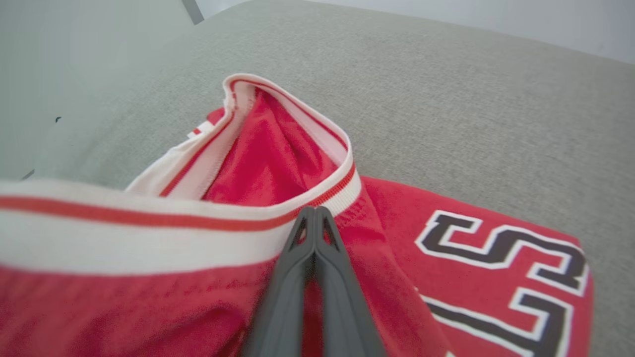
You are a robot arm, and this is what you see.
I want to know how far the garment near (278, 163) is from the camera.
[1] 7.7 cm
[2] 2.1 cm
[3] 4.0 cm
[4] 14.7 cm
[4]
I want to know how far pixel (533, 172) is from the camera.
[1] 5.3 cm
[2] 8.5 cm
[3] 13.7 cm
[3]
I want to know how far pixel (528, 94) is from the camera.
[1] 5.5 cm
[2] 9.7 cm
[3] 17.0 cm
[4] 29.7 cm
[3]
